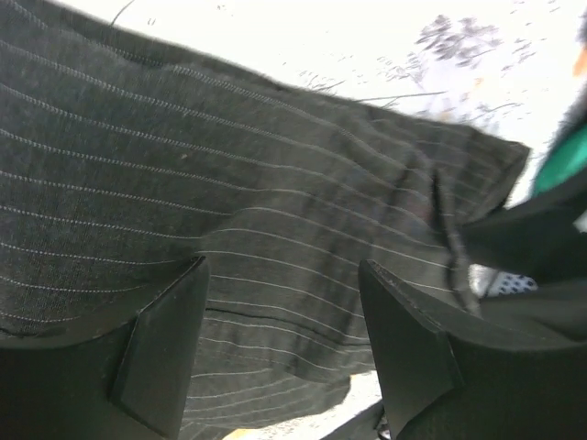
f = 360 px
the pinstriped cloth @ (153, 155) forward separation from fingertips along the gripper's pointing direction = 0.8 in
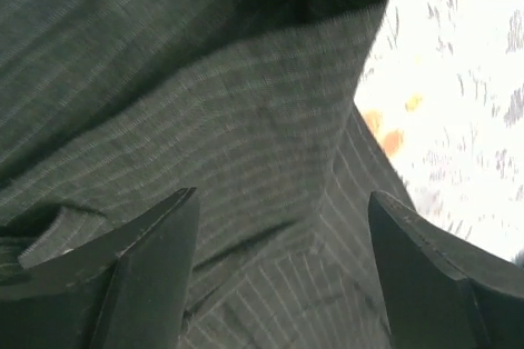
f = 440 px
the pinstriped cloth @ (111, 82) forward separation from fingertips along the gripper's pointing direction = 2.6 in
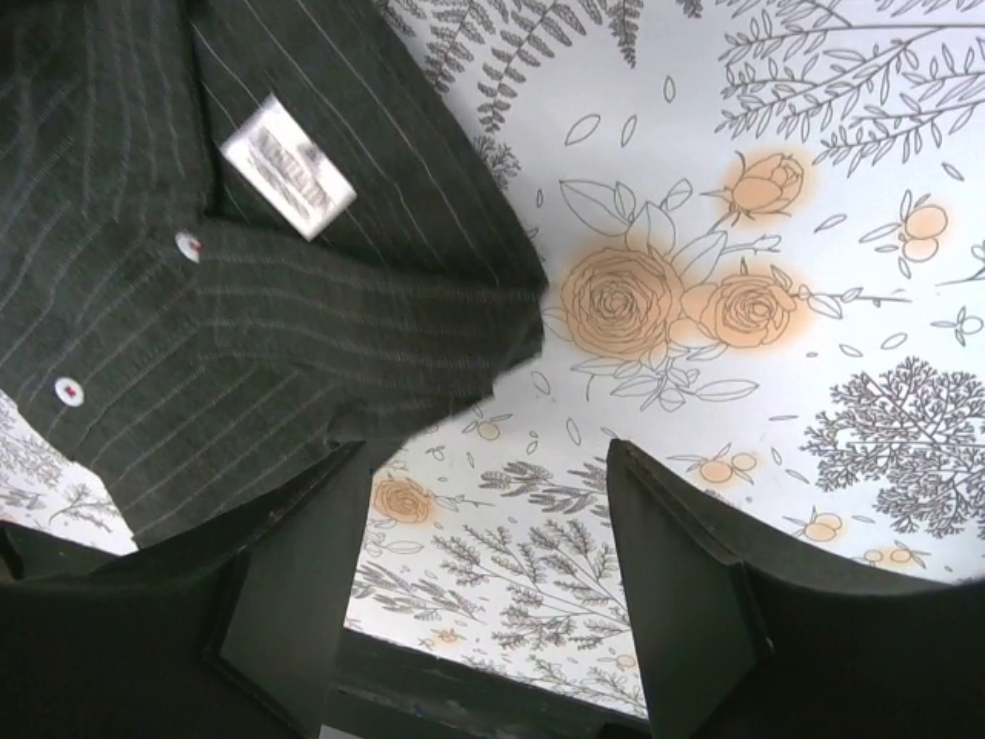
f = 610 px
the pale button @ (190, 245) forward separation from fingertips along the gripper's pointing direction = 3.5 in
